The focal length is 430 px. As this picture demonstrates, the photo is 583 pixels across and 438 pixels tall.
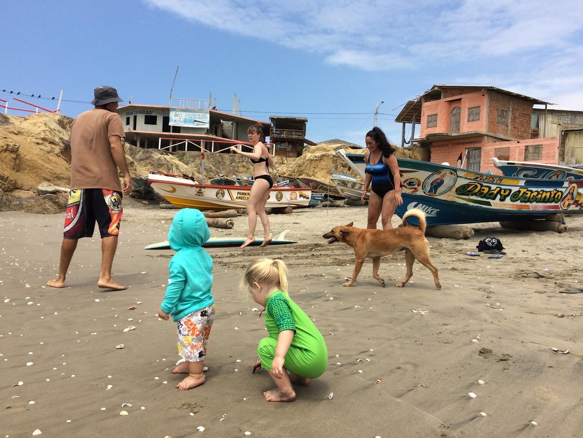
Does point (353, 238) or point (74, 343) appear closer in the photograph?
point (74, 343)

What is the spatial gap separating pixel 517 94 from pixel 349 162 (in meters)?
27.1

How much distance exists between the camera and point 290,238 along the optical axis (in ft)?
33.6

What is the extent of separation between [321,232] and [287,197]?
10.5 m

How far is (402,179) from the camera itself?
10.2m

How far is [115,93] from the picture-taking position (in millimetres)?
5197

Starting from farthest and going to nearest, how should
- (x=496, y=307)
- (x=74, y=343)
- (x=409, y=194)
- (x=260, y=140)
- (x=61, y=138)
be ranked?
(x=61, y=138) → (x=409, y=194) → (x=260, y=140) → (x=496, y=307) → (x=74, y=343)

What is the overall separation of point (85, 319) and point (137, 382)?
1.52 meters

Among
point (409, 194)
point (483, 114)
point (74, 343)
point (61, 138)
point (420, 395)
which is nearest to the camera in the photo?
point (420, 395)

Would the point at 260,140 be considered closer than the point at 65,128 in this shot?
Yes

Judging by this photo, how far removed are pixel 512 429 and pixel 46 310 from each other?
13.0 ft

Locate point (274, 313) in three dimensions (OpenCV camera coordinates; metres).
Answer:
(-0.10, 0.55, 2.49)

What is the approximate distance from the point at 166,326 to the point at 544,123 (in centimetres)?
3782

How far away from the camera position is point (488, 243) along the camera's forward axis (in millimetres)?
8079

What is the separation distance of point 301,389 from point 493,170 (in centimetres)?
2931

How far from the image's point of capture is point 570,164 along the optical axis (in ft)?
94.2

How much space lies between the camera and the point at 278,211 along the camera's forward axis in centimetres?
2250

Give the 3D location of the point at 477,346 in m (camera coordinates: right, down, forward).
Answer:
(1.38, 0.95, 3.18)

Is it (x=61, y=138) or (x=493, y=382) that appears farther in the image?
(x=61, y=138)

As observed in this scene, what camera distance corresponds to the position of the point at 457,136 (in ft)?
106

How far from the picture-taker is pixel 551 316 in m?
3.92

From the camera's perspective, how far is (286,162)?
40.0 meters

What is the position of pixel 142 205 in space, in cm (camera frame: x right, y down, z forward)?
(-797, -72, 2297)
